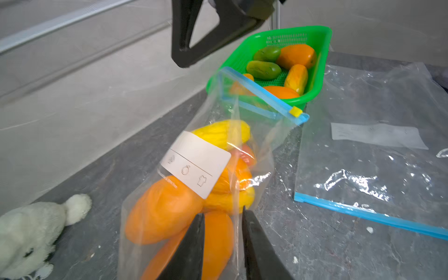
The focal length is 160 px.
Could the gripper sweep through the whole right half of the photo and hit the yellow mango at 296,81?
Answer:
yes
Suppose the gripper grabbed at its current spot and missed the yellow mango at 296,81; from the camera's view, was the miss to the left or right of the yellow mango at 296,81?
Answer:
left
If you push the blue zipper strip at 366,215 sideways from its left side, as seen from the camera, does it move away from the gripper or toward the gripper?
Answer:
away from the gripper
Discarding the one that sits lower in the picture, which of the blue zipper strip at 366,215 or the yellow mango at 296,81 is kept?
Answer:
the yellow mango
Would the blue zipper strip at 366,215 be in the half of this photo touching the neighbouring image if the neighbour went on the right?
Answer:
yes
Reading the picture as a north-up map, is the blue zipper strip at 366,215 further north than the yellow mango at 296,81?
Answer:
no
